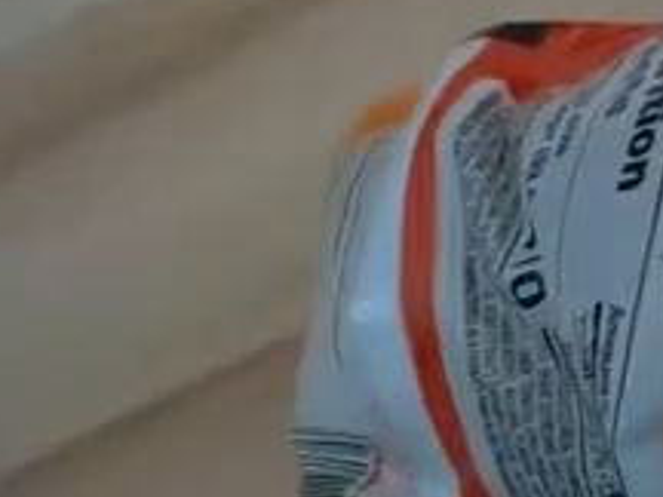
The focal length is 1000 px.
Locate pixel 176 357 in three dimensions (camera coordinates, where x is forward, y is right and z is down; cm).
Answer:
(25.4, -3.6, 2.7)

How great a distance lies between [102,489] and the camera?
0.26 meters

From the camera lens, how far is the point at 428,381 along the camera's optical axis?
0.12 meters

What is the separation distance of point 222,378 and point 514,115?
147 millimetres

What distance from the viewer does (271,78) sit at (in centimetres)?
25.6

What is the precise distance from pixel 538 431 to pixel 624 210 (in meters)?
0.03

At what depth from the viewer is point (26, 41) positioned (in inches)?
10.49

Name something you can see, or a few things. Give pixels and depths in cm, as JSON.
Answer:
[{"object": "red-orange Maruchan noodle packet", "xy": [597, 271], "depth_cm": 10.0}, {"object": "wrapper", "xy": [643, 467], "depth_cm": 9.1}]

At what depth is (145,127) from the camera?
10.24 inches

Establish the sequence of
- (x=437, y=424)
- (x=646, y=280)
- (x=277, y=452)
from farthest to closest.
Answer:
(x=277, y=452) > (x=437, y=424) > (x=646, y=280)

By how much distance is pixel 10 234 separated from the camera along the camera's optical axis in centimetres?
26.3

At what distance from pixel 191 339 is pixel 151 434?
2.5 centimetres

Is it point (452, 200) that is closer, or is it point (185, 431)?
point (452, 200)

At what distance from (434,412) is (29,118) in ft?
0.57

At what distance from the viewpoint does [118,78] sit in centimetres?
26.2

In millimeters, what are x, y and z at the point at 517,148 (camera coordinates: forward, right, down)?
(117, 22, -12)

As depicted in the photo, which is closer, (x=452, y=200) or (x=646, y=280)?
(x=646, y=280)

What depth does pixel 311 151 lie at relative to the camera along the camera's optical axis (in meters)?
0.25
